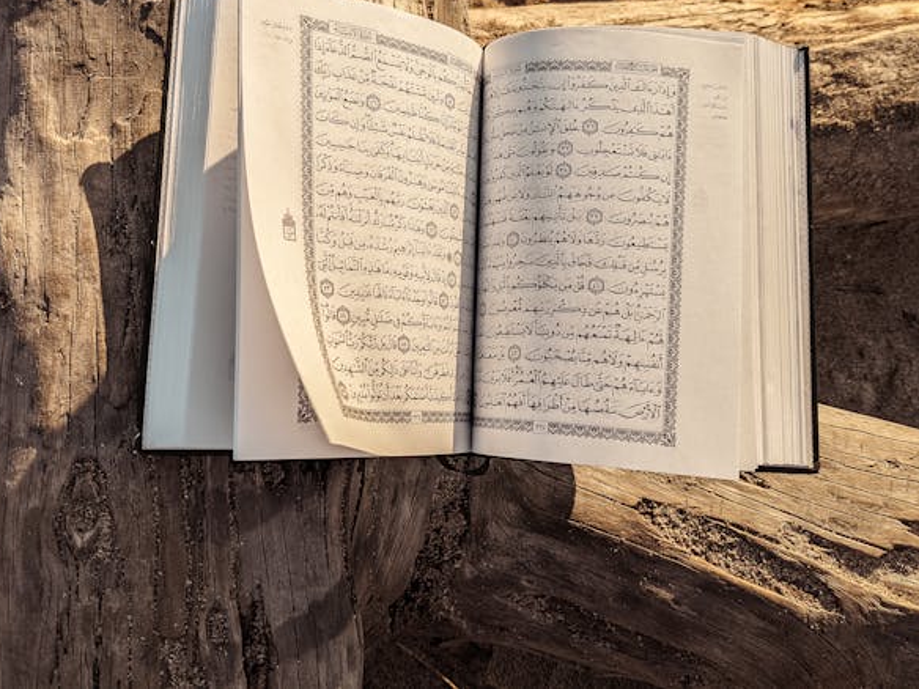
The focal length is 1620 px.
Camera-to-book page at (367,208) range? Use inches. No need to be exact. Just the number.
28
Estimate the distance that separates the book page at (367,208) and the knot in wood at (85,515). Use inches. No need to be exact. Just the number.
7
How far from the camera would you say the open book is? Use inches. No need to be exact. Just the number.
30
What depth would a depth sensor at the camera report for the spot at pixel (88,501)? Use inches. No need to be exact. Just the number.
28
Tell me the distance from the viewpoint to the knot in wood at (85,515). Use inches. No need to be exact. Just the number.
28
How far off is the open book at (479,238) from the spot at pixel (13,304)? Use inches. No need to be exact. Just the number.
8
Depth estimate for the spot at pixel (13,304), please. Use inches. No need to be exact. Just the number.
28
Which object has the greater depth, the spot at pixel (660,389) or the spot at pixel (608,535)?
spot at pixel (608,535)
